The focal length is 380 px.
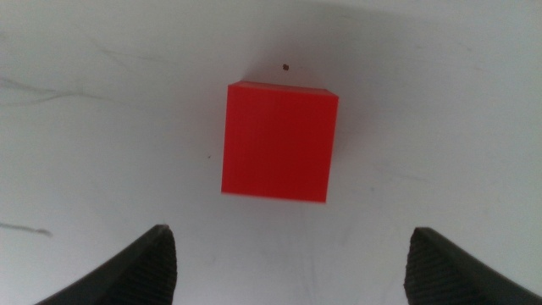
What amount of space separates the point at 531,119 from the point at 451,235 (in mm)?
79

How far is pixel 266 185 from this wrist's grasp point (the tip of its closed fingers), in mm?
53

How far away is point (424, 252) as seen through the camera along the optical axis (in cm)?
10.7

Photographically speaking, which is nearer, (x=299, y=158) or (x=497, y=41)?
(x=299, y=158)

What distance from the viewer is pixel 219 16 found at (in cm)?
20.5

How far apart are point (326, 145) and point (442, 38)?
0.100 metres

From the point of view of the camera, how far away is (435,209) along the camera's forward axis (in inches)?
8.86

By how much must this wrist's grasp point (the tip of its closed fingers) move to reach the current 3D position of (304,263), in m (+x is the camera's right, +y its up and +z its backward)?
(0.016, -0.034, -0.114)

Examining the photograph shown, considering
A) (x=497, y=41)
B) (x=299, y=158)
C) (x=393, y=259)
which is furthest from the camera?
(x=393, y=259)

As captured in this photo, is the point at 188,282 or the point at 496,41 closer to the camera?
the point at 496,41

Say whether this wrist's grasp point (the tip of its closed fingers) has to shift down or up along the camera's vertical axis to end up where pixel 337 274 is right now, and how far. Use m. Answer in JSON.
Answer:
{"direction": "down", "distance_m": 0.041}

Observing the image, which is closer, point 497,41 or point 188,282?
point 497,41

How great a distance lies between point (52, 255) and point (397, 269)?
0.683ft

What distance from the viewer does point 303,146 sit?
164 millimetres

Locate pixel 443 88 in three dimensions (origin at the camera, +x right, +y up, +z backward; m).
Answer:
(0.098, 0.036, -0.212)

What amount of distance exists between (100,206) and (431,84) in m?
0.201

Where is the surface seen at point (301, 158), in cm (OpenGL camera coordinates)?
(1.5, -0.2, -16.5)

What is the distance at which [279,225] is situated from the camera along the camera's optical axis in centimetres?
22.9

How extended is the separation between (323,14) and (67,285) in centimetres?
21.9

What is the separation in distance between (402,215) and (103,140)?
0.586 ft

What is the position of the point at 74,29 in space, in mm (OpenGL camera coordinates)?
(-103, 68, -208)

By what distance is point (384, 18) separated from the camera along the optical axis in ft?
0.674

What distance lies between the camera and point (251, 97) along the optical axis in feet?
0.523

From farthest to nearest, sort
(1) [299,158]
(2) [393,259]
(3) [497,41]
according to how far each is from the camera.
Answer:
(2) [393,259]
(3) [497,41]
(1) [299,158]

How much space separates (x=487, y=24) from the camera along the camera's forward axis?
0.206m

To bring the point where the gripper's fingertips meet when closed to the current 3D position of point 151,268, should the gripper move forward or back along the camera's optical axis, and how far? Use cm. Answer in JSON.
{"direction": "back", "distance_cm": 2.1}

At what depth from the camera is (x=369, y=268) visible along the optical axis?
0.763ft
